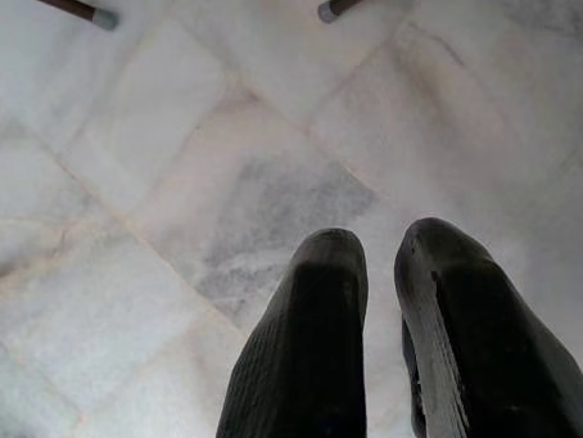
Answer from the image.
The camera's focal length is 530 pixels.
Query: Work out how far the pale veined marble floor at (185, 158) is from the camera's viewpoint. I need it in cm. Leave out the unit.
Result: 73
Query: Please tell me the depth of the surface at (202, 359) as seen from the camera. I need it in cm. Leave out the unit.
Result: 70
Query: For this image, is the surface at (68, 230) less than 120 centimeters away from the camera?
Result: Yes.
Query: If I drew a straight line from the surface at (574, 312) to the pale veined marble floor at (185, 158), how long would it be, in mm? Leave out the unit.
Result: 538
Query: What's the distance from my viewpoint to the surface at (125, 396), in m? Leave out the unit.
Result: 0.72
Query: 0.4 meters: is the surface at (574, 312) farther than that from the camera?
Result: Yes.
